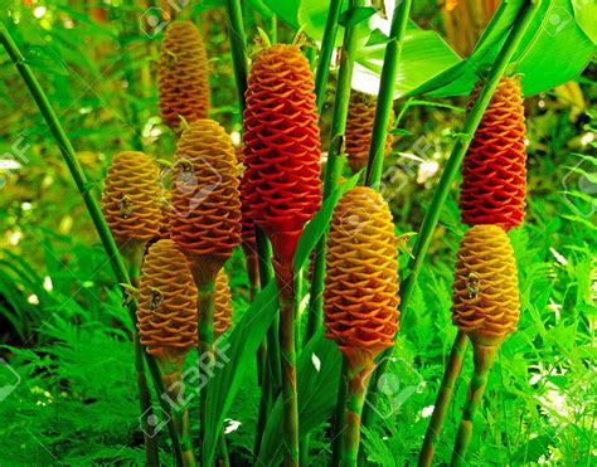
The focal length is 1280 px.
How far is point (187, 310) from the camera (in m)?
1.546
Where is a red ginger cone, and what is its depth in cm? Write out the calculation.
Position in the image: (282, 146)
Opposite edges: (280, 45), (285, 262)
Span in the image = √((285 − 280)² + (262 − 45)²) = 217 px
True span ≈ 23.6 cm
Depth = focal length × true span / span in the image = 1280 × 23.6 / 217 = 139.2 cm
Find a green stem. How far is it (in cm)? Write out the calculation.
Position in the image: (205, 343)
Opposite edges: (202, 439), (207, 278)
Span in the image = √((207 − 202)² + (439 − 278)²) = 161 px
True span ≈ 19.1 cm
Depth = focal length × true span / span in the image = 1280 × 19.1 / 161 = 151.9 cm
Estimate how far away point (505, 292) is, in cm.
148.6
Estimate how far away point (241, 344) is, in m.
1.553
